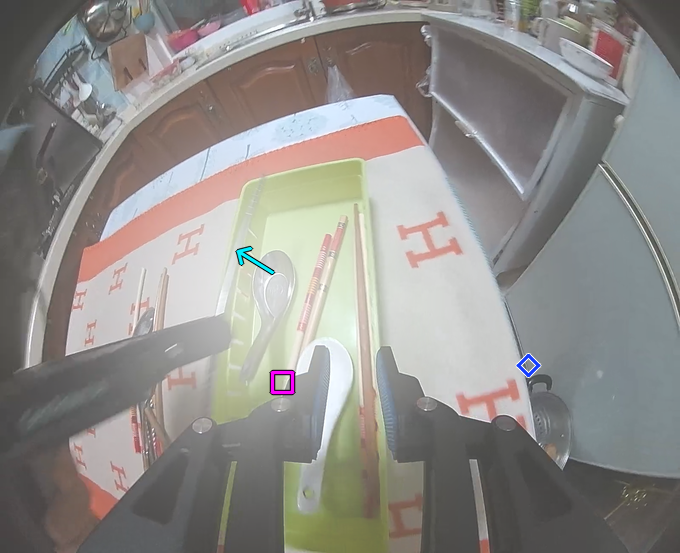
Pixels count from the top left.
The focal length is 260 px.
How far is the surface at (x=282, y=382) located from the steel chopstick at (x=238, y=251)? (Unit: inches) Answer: 4.6
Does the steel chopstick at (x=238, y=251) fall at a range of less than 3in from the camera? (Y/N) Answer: N
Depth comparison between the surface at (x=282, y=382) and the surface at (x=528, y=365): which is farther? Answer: surface at (x=528, y=365)
